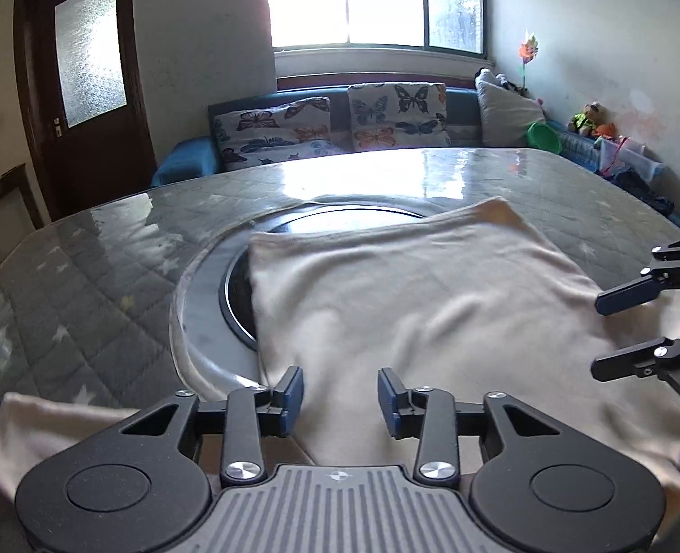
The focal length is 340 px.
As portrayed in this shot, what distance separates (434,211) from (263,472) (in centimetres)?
37.2

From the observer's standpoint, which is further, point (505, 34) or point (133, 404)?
point (505, 34)

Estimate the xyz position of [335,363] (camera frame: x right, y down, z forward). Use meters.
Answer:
(-0.003, 0.053, 0.200)

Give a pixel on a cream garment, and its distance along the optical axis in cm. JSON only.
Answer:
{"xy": [428, 293], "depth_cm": 25.4}

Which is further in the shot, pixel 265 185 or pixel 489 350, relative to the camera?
pixel 265 185

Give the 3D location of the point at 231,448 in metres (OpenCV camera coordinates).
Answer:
(-0.026, 0.041, 0.069)

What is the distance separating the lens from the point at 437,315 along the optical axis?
9.12 inches

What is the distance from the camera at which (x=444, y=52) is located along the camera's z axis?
2.439 m

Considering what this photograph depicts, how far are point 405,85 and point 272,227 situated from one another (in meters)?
1.794

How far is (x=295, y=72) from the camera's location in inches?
85.26

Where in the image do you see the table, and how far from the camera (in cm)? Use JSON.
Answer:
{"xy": [92, 293], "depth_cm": 29.3}

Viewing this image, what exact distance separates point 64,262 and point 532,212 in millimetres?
660

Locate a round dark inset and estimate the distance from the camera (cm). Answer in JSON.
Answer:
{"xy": [240, 302], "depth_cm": 26.0}

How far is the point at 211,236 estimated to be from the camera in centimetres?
37.2

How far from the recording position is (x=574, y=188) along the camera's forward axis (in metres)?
0.478

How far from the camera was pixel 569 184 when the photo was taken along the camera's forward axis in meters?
0.494

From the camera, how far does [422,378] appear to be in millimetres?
189

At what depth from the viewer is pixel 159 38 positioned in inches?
50.91

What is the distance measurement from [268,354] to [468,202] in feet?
1.086

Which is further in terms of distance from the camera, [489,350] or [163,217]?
[163,217]
